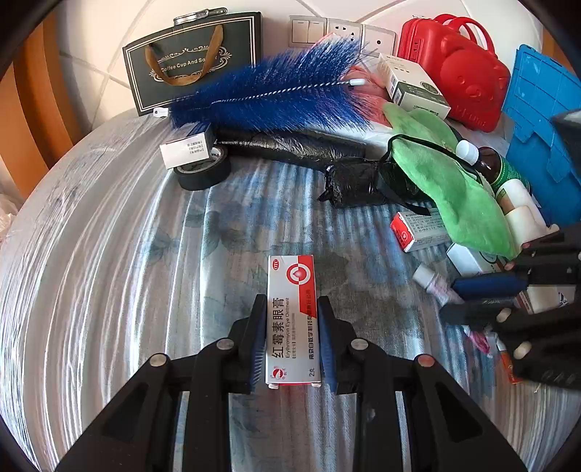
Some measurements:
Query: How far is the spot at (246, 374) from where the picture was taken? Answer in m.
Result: Around 0.063 m.
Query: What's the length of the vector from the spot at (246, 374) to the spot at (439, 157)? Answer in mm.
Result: Around 192 mm.
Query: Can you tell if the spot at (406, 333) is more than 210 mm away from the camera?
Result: No.
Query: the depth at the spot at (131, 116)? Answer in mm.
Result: Around 342 mm.
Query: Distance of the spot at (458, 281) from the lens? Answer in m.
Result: Around 0.119 m.
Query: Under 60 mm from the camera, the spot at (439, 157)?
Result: No.
